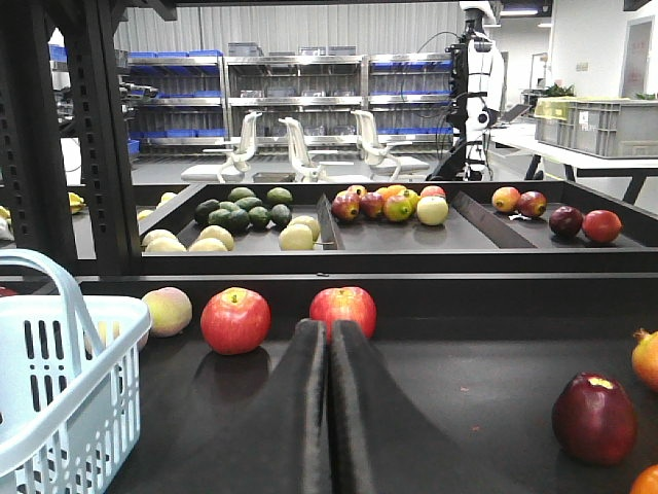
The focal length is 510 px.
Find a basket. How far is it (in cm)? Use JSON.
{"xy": [69, 400], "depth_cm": 38.3}
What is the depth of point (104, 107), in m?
0.815
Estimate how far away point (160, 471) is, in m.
0.522
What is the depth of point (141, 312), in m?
0.534
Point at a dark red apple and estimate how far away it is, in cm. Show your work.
Position in the image: (594, 421)
Edge pixels: (582, 460), (609, 379)
Span in pixels = sqrt((609 - 582)^2 + (460 - 379)^2) = 85 px
Physical span: about 8.4 cm
Distance = focal length * physical span / span in pixels = 510 * 8.4 / 85 = 50.4 cm
